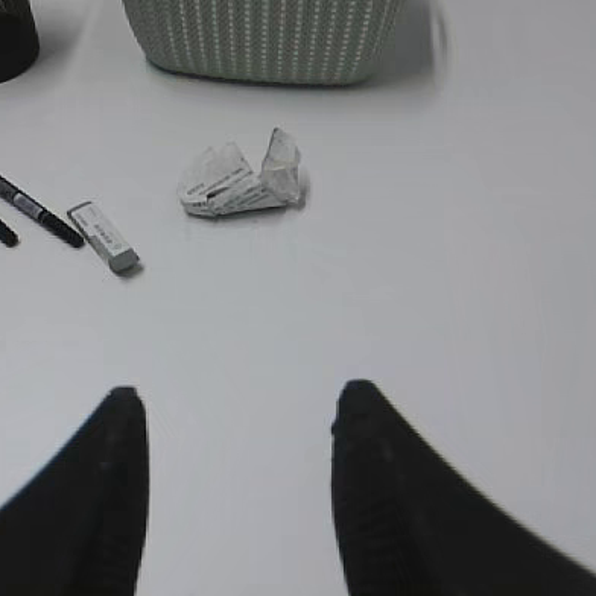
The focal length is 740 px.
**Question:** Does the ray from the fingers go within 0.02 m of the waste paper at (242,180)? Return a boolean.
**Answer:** false

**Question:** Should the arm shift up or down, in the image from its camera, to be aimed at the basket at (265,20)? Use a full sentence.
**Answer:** In the wrist camera image, pointing straight at the basket at (265,20) requires the gripper to move up.

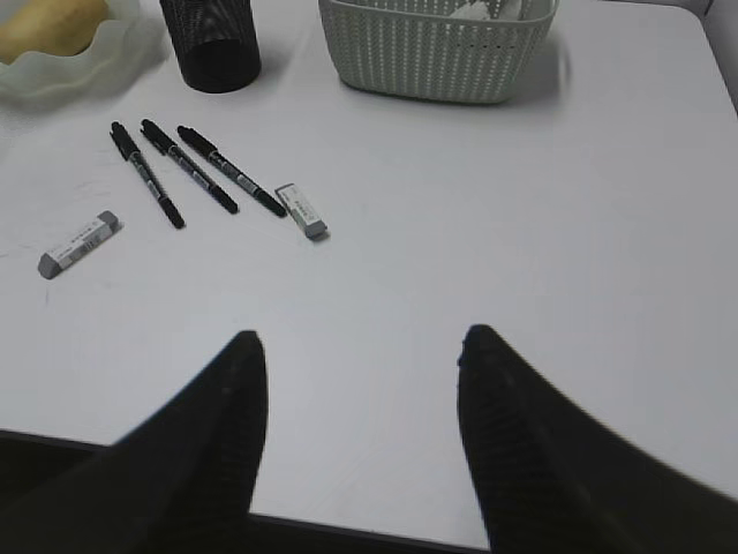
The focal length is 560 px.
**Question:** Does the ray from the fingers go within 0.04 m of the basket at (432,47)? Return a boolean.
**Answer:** false

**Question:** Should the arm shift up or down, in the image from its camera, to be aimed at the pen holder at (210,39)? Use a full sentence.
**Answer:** In the wrist camera image, pointing straight at the pen holder at (210,39) requires the gripper to move up.

